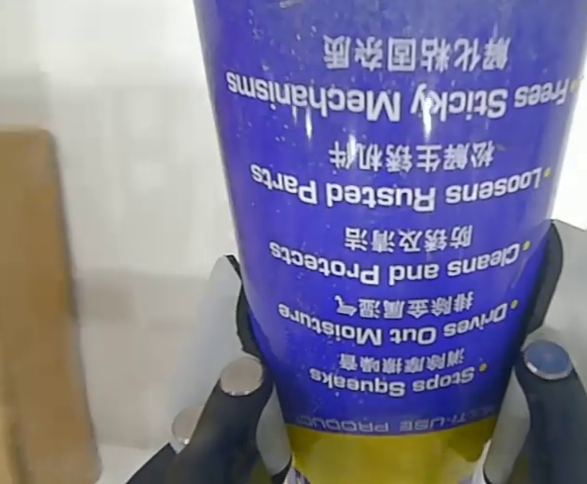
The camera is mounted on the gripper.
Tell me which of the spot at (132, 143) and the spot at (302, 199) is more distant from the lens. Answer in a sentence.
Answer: The spot at (132, 143) is farther.
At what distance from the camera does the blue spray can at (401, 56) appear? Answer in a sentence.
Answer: The camera is 5.6 cm from the blue spray can at (401, 56).
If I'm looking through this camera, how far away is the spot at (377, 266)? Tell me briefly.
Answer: Maybe 7.2 cm.
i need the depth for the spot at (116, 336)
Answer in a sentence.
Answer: It's about 33.7 cm away.
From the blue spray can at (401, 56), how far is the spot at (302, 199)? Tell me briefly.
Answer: Close to 2.5 cm.
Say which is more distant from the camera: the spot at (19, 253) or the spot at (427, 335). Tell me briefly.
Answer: Looks like the spot at (19, 253).
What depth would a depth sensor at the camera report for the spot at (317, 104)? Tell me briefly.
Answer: 6.2 cm from the camera.
